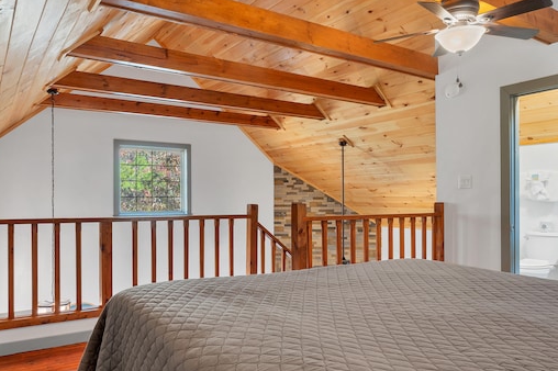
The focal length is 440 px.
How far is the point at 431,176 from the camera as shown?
17.9ft

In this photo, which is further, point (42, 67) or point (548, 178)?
point (548, 178)

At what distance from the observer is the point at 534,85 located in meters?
3.16

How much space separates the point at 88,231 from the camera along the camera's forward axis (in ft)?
18.1

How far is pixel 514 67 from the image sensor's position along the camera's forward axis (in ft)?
10.9

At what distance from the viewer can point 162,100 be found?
5.05 meters

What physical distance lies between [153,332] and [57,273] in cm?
257

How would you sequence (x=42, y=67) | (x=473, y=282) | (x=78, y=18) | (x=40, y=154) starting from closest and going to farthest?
(x=473, y=282) < (x=78, y=18) < (x=42, y=67) < (x=40, y=154)

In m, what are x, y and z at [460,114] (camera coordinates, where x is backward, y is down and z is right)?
(-3.75, -0.59, 1.53)

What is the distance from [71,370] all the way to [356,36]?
310 cm

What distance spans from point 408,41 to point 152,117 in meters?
3.51

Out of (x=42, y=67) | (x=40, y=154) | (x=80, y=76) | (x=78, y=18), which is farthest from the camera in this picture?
(x=40, y=154)

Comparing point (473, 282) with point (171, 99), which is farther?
point (171, 99)

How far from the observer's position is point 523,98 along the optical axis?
4029 millimetres

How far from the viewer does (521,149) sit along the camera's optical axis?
500cm

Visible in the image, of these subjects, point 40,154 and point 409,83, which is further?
point 40,154

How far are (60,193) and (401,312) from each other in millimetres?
5191

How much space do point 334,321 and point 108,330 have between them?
0.76 metres

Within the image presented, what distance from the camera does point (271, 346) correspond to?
92 cm

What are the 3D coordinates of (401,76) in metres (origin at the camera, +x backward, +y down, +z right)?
(-4.53, -1.10, 1.24)

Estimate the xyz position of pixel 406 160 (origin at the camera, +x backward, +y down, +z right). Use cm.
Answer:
(-547, -30, 158)

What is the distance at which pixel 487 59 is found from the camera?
354cm

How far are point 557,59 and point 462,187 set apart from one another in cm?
115
